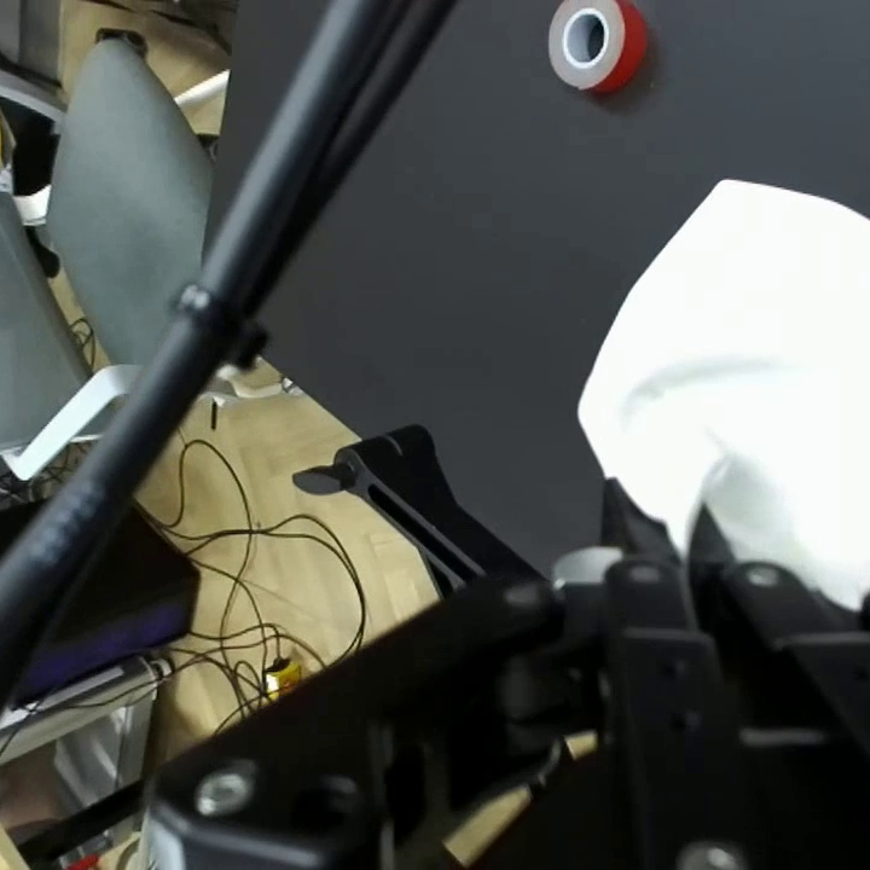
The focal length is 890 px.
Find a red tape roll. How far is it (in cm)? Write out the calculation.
Pixel: (596, 40)
Opposite edges: (549, 46), (645, 46)
Apparent span = 645 − 549 = 96 px
True span ≈ 5.6 cm
Distance from the camera = focal length × true span ÷ apparent span = 890 × 5.6 ÷ 96 = 51.9 cm
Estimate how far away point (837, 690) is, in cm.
9.5
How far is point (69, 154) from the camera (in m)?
1.498
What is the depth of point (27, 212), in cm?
166.0
